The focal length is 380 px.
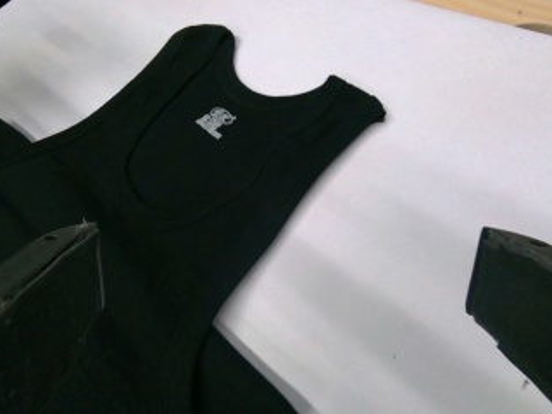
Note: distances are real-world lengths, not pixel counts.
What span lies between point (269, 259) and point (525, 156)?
0.531ft

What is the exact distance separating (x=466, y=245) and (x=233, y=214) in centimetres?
13.5

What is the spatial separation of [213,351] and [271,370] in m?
0.033

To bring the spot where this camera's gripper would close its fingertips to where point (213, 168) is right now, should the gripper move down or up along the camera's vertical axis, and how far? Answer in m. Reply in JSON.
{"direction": "up", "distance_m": 0.036}

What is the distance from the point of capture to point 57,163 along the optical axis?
295 mm

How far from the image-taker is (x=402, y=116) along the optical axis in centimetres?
26.0

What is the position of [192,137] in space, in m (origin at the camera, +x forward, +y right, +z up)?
(0.281, -0.064, 0.053)

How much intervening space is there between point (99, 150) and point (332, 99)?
7.37 inches

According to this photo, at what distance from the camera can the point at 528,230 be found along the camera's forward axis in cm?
20.9

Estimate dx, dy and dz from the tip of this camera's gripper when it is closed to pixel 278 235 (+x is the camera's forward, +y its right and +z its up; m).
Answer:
(0.120, 0.001, -0.009)

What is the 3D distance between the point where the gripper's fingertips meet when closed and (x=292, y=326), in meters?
0.108

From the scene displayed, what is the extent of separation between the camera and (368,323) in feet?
0.654

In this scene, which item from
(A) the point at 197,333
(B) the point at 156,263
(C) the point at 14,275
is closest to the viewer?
(C) the point at 14,275

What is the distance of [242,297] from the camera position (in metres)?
0.218

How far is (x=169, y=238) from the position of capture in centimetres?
24.1

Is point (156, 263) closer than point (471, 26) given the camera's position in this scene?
Yes

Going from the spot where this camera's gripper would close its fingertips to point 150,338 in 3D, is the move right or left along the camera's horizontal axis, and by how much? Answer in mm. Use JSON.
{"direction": "left", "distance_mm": 72}

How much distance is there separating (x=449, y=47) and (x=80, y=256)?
0.966 ft

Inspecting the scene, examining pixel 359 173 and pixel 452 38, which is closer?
pixel 359 173

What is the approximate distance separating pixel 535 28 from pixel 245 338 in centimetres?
32.0

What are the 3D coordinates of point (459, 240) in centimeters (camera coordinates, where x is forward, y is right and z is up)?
(21.3, 10.0, -1.8)

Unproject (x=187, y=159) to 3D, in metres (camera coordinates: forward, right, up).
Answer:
(0.272, -0.066, 0.035)

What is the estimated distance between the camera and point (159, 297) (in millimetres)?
222

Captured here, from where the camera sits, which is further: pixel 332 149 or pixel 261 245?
pixel 332 149

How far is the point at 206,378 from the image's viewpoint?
195mm

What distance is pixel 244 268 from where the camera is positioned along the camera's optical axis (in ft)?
0.729

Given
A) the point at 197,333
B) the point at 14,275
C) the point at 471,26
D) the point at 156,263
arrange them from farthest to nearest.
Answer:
1. the point at 471,26
2. the point at 156,263
3. the point at 197,333
4. the point at 14,275
